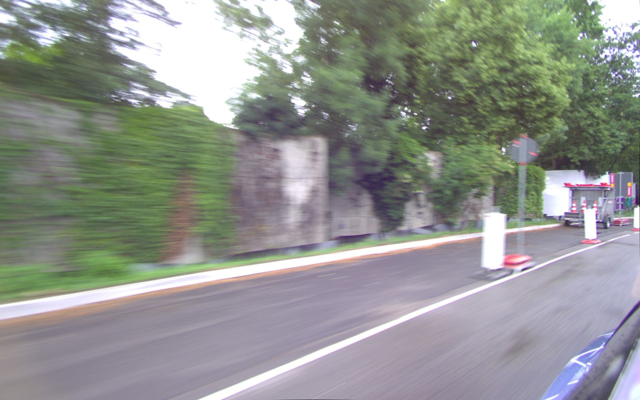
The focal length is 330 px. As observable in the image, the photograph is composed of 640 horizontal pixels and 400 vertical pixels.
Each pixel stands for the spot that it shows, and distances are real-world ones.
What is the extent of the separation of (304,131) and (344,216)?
4441 millimetres

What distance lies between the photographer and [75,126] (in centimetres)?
784

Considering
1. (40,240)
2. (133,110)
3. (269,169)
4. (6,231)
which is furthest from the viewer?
(269,169)

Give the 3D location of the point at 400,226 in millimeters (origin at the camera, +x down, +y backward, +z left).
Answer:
(1360, -15391, -3932)

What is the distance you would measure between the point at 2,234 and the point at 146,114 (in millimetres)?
3852

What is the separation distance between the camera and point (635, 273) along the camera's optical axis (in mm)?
6914

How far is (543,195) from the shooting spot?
24.2m

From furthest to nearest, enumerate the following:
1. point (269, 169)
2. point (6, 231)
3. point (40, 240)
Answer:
1. point (269, 169)
2. point (40, 240)
3. point (6, 231)

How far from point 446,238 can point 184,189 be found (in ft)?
29.9

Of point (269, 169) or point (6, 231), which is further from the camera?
point (269, 169)

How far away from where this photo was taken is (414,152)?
48.0 ft

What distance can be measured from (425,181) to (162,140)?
37.6ft

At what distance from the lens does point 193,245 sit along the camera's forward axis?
27.9 feet

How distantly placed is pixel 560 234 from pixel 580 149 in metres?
16.6

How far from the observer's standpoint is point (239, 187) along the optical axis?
10.9m

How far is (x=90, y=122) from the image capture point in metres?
8.05

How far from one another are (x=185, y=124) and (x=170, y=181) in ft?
4.71

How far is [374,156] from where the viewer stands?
498 inches

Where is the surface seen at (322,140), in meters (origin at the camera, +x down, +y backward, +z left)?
(-1.94, -11.92, -0.25)

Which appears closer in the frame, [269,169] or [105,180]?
[105,180]

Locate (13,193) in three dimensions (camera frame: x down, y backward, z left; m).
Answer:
(-0.05, -6.83, 6.25)

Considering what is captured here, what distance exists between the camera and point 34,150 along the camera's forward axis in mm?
7222

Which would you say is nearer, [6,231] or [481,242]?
[6,231]
